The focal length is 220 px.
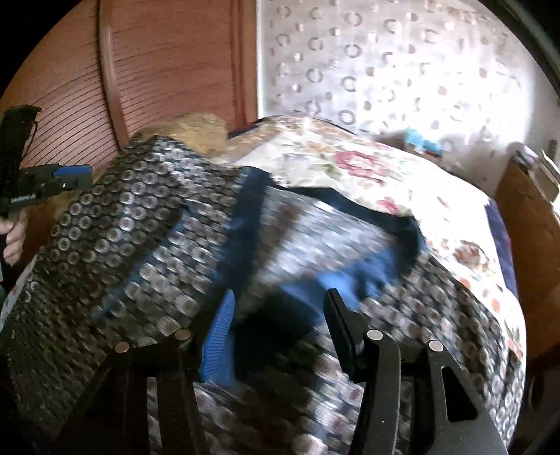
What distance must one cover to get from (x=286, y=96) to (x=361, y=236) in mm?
1928

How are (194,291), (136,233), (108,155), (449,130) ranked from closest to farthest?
(194,291) < (136,233) < (108,155) < (449,130)

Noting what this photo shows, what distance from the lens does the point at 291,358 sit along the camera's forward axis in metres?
0.094

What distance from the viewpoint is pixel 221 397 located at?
7.9 centimetres

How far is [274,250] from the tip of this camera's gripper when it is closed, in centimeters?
3.0

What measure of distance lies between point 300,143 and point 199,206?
0.810 m

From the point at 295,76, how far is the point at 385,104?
2.531 feet

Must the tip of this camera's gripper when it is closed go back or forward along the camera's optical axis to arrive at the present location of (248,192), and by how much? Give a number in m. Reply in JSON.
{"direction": "forward", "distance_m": 0.050}

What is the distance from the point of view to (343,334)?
7.8 centimetres

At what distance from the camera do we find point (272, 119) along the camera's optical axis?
1021 mm

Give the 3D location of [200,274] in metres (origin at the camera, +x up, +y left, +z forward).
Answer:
(-0.022, 0.050, 0.127)

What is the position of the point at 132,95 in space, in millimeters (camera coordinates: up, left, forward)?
(475, 495, 478)

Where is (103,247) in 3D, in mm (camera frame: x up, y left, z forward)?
(-7, 144, 132)

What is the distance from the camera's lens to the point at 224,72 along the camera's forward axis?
2.542 feet

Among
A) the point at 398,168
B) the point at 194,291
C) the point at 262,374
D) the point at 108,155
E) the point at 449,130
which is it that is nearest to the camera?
the point at 262,374

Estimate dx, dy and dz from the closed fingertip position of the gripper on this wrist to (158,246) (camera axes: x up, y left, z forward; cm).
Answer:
(3.0, 9.1, 1.2)

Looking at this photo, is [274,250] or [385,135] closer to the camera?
[274,250]

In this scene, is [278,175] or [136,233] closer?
[136,233]

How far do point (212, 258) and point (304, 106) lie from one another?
187.7cm

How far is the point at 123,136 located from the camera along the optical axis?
1.713 ft

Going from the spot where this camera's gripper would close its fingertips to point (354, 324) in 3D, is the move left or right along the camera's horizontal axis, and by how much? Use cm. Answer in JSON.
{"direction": "right", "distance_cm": 2.8}

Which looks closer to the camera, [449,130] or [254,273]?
[254,273]

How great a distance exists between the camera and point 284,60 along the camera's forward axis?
4.532ft

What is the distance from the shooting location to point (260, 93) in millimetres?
1715

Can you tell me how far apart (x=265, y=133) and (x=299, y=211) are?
0.856 m

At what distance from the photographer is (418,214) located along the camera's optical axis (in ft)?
1.829
